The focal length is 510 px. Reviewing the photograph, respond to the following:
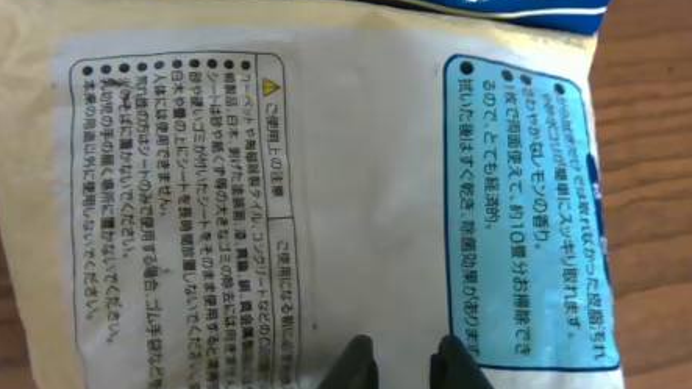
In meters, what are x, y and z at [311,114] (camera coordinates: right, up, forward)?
(-0.006, 0.015, 0.096)

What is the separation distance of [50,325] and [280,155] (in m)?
0.051

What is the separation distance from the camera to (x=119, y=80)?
9.9 centimetres

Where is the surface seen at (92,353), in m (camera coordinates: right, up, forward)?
(-0.043, -0.027, 0.092)

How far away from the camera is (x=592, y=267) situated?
0.321 ft

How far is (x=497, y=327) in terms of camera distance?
0.094 meters

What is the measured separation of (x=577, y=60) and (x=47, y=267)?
0.117m

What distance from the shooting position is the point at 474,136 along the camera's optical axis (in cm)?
9.5

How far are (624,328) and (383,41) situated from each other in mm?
114

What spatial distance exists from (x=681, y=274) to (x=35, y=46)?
18.0 centimetres

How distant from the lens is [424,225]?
0.302 ft

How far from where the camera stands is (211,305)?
92mm

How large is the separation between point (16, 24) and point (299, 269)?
0.074 meters

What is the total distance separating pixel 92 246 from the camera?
0.096 metres

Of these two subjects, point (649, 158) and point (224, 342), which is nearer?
point (224, 342)

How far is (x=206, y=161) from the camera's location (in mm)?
95

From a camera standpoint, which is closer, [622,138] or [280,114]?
[280,114]

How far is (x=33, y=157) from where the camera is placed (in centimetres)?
10.1

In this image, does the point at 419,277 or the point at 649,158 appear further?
the point at 649,158

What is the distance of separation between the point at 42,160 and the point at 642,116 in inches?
6.15

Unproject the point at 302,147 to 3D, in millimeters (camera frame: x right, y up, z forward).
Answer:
(-8, 9, 95)
